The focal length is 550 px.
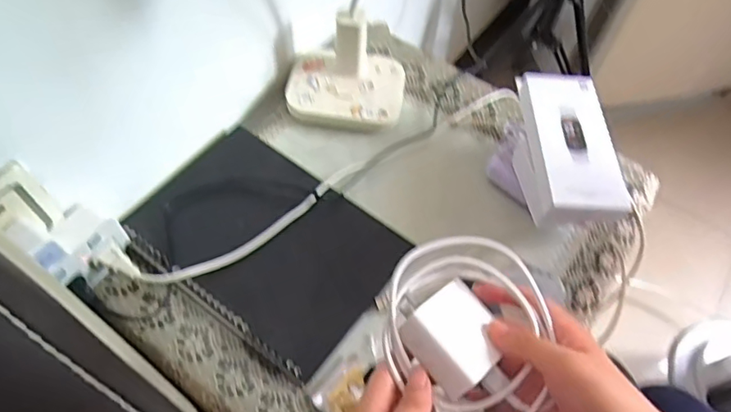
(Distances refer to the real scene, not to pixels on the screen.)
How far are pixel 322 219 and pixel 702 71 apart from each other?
1.220 m

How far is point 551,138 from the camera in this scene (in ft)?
1.785

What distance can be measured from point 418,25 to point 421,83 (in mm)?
302

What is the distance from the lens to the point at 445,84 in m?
0.703

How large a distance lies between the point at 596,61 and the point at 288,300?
0.878m

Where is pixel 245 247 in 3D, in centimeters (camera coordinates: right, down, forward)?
(-12.1, 4.2, 55.3)

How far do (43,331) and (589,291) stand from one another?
49.1 cm

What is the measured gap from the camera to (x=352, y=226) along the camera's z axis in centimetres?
57.3

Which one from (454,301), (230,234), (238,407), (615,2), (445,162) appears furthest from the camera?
(615,2)

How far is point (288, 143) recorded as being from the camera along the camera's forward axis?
2.096ft

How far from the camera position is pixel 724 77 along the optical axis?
4.339ft

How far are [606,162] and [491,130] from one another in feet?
0.549

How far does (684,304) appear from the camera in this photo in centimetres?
107.2

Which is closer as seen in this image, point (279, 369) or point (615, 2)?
point (279, 369)

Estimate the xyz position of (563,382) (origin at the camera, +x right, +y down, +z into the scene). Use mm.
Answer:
(113, 101, 314)

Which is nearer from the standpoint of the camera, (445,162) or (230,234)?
(230,234)

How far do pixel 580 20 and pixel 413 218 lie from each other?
55.0 cm

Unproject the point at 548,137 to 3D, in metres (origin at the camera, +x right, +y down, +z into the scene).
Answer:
(0.182, -0.068, 0.545)

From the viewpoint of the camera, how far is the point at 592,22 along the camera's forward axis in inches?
40.27

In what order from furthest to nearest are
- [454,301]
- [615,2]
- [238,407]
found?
[615,2], [238,407], [454,301]

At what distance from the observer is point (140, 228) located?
56.2cm

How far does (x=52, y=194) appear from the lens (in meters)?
0.479

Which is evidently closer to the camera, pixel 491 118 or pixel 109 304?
pixel 109 304
